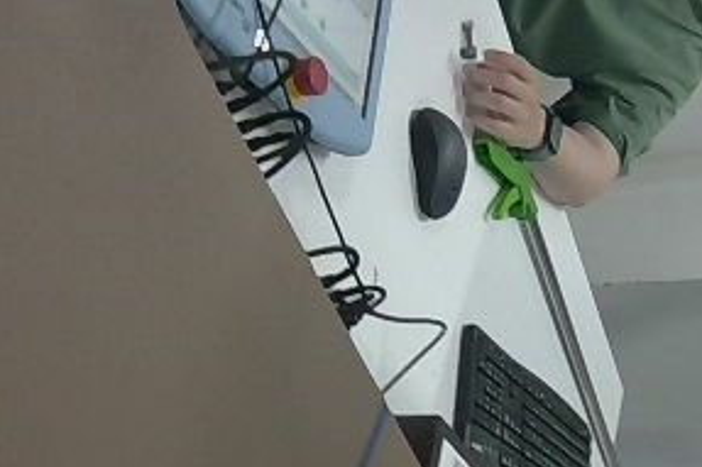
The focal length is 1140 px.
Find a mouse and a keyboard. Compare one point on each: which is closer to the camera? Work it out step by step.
Mouse: at (439, 145), depth ≈ 109.8 cm
Keyboard: at (514, 419), depth ≈ 128.7 cm
Compare the depths: 109.8 < 128.7
Answer: mouse
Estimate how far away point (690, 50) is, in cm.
162.5
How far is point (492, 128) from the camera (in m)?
1.24
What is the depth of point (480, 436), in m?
1.19
